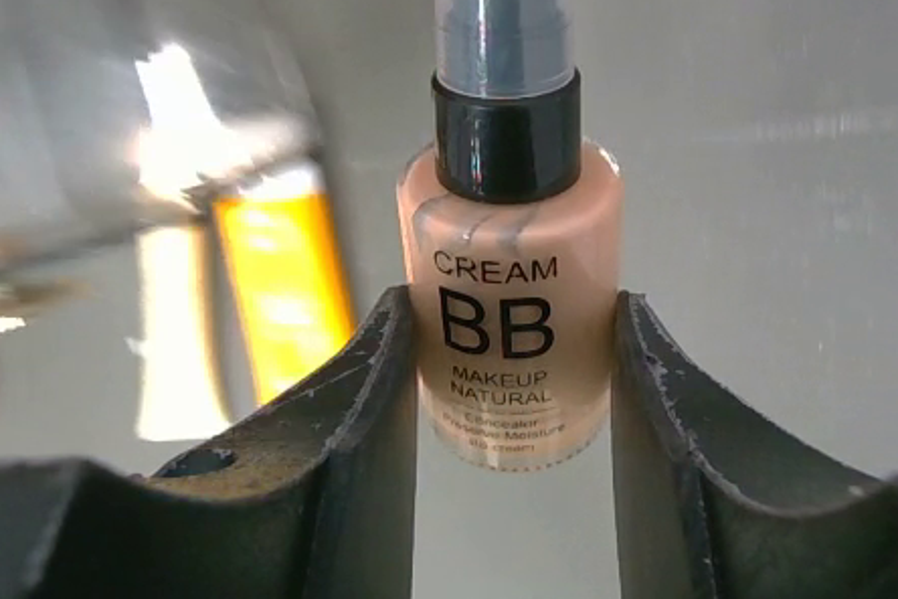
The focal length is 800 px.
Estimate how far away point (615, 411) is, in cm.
13.4
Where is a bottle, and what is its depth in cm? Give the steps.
Pixel: (510, 203)
Opposite edges: (401, 177), (617, 177)
Apparent size = 617 − 401 = 216 px
True size ≈ 3.4 cm
Depth = focal length × true size / apparent size = 800 × 3.4 / 216 = 12.6 cm
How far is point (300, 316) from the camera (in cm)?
28.1
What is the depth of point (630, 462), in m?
0.12
